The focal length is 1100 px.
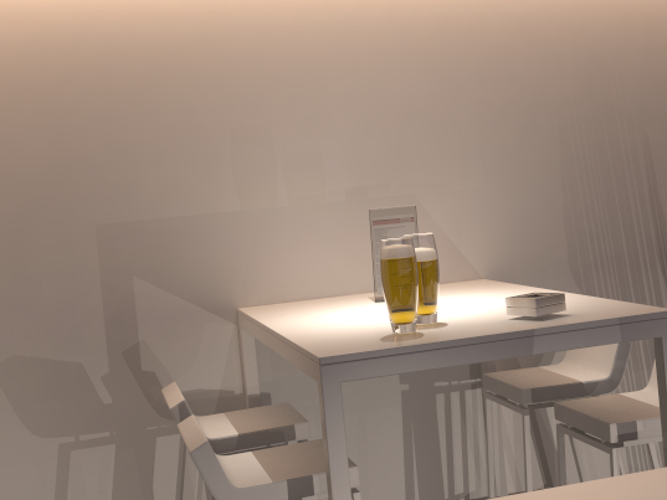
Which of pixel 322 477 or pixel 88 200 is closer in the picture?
pixel 322 477

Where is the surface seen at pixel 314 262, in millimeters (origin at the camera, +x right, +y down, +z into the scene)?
(-70, 47, 4276)

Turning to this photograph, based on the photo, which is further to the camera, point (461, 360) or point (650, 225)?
point (650, 225)

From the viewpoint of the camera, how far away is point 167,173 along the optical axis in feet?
13.6

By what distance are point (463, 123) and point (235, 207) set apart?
0.98m

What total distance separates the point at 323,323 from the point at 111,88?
4.24ft

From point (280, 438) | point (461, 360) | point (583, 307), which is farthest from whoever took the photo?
point (280, 438)

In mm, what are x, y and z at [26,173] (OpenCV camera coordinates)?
(-1099, -279, 4035)

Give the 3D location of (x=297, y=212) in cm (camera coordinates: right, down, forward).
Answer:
(-14, -14, 426)

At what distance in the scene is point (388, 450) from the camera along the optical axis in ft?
14.3

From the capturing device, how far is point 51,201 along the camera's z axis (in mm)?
4059

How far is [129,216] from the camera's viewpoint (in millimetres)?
4119

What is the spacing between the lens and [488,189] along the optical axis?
442 cm

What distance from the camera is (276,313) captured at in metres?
3.91

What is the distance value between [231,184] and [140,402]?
2.87ft

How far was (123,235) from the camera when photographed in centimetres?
412

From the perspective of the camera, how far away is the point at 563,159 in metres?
4.49

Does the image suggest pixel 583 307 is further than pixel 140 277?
No

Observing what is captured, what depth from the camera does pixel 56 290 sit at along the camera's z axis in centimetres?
407

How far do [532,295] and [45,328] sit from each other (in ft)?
6.10

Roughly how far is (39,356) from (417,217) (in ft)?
4.95

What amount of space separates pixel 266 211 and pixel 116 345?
74 centimetres

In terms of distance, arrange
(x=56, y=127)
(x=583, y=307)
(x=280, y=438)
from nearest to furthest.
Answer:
(x=583, y=307)
(x=280, y=438)
(x=56, y=127)
